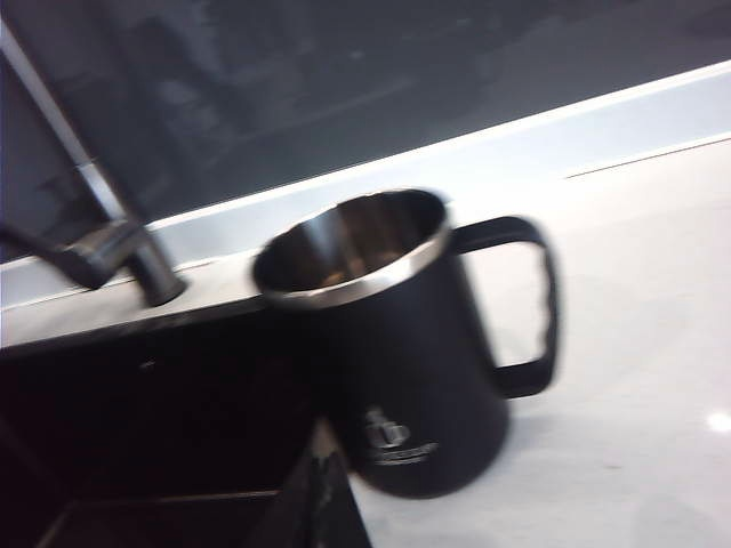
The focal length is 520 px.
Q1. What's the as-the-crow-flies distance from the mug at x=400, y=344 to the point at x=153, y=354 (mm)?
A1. Approximately 346 millimetres.

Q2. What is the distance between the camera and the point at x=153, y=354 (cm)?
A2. 46 centimetres from the camera.

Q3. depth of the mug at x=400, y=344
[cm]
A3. I'd estimate 18 centimetres.

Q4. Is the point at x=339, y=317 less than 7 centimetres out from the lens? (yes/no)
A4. no

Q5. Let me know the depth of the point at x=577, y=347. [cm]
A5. Roughly 27 centimetres.

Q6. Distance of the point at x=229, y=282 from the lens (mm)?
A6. Depth: 494 millimetres.

